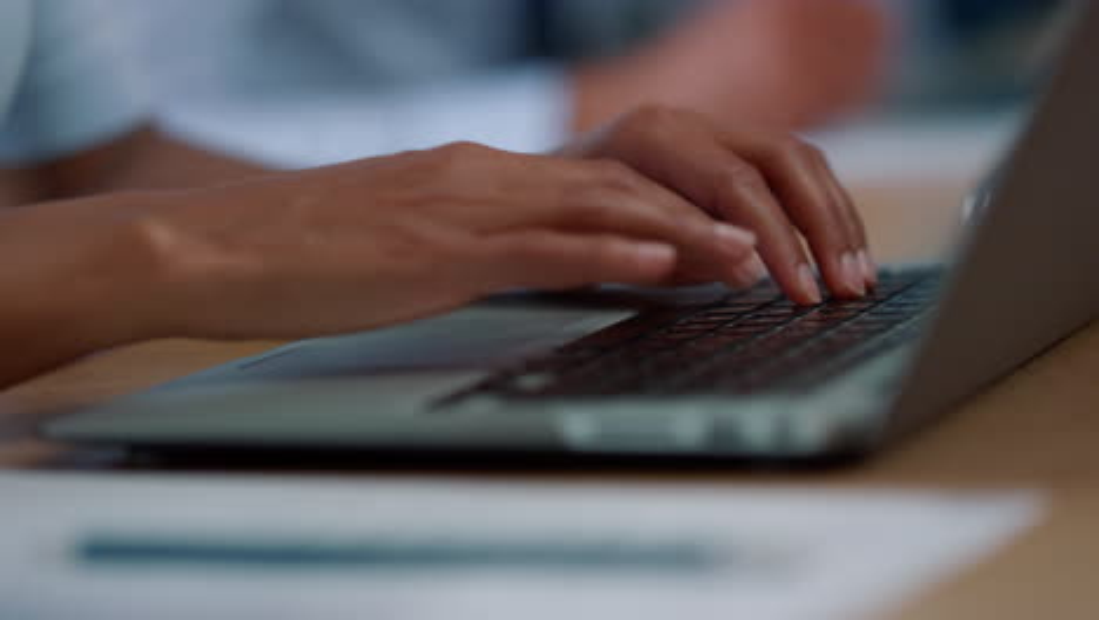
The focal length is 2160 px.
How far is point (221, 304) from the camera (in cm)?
60.4
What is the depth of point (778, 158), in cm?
73.6
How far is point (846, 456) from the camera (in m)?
0.511
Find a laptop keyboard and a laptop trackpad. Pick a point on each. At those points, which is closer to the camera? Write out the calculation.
Laptop keyboard: at (722, 346), depth ≈ 58.6 cm
Laptop trackpad: at (433, 344), depth ≈ 64.5 cm
Comparison: 58.6 < 64.5
Closer to the camera: laptop keyboard
